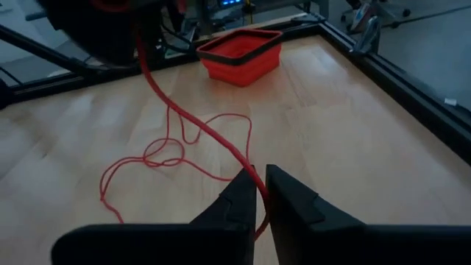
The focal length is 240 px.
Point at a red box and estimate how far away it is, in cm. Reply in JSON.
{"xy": [247, 62], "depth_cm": 35.7}
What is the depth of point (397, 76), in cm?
28.8
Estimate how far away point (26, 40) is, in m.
0.481
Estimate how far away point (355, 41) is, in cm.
38.7
